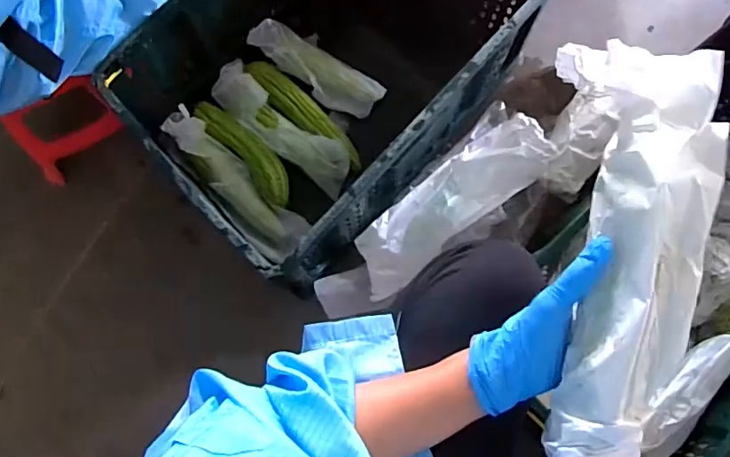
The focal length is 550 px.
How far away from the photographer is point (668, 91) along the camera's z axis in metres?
0.384

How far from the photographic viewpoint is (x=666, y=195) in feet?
1.178

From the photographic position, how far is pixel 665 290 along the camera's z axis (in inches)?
14.46

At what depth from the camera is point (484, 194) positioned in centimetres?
84.9

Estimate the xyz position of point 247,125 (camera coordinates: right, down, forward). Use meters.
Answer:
(-0.200, -0.165, 0.893)

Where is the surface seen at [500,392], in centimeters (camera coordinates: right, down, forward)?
(10.0, 13.2, 40.8)

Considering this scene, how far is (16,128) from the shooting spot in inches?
34.39

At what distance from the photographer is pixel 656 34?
3.331ft

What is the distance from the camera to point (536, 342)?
396mm

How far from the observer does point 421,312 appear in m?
0.492

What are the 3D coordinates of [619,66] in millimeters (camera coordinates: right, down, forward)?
(200, -125, 385)

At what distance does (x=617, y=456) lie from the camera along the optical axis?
36.5cm
